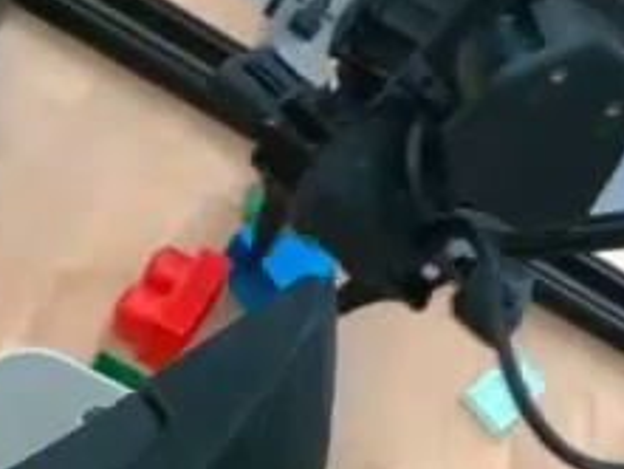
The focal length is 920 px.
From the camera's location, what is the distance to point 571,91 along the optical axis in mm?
301

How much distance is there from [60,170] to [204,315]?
123 millimetres

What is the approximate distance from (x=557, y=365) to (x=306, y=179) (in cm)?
33.9

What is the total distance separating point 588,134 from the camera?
0.310m

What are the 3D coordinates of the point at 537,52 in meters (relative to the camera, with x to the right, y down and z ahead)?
(0.077, -0.062, 0.300)

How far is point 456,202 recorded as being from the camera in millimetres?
330

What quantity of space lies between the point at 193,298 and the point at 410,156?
0.173 meters

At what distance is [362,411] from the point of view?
523mm

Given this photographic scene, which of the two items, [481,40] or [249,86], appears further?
[249,86]

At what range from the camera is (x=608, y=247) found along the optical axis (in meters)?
0.640

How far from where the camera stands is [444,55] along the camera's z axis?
0.359 meters

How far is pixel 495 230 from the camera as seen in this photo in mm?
352

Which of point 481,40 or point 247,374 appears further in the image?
point 481,40

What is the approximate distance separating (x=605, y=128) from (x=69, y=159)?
337 millimetres

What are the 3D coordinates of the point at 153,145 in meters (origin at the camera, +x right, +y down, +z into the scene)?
(-0.098, -0.057, 0.590)

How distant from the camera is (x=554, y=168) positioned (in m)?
0.318

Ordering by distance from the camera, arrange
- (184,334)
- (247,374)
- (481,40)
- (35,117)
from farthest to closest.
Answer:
1. (35,117)
2. (184,334)
3. (481,40)
4. (247,374)

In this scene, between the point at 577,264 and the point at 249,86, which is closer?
the point at 249,86

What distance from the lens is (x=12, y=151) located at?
1.732ft

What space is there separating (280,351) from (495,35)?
0.261m

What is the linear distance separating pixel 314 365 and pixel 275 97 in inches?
13.23

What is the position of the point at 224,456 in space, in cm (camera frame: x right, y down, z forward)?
(-0.6, 1.6, 6.9)

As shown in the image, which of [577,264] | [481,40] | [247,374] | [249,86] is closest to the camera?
[247,374]
